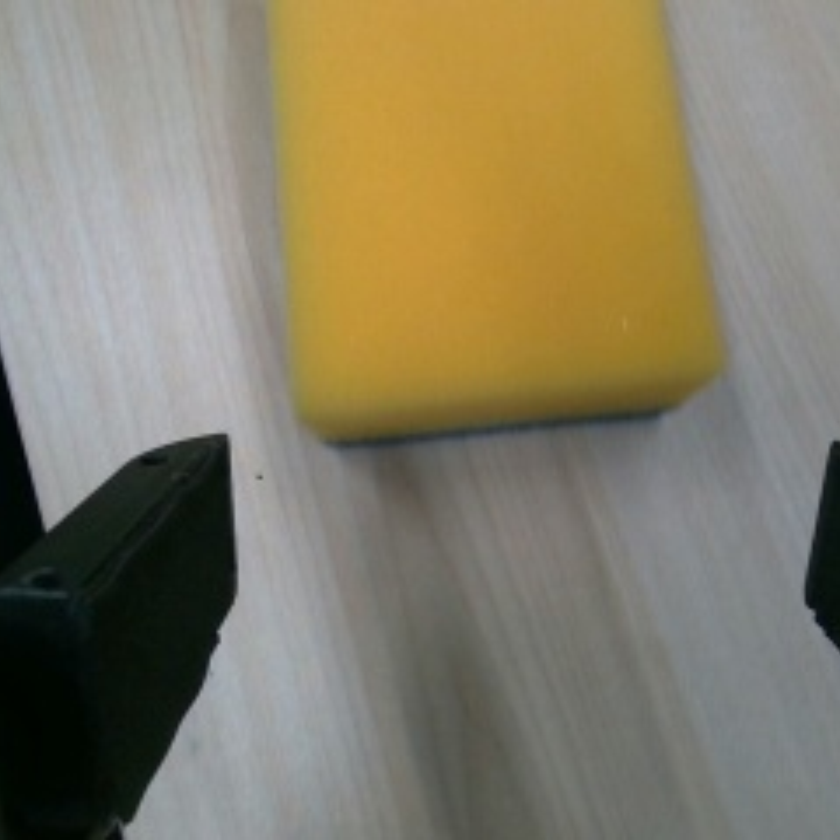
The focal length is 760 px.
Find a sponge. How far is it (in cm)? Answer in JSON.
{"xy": [491, 211], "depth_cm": 12.2}
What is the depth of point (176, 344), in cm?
15.6
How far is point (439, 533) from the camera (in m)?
0.150
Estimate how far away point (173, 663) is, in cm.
7.7
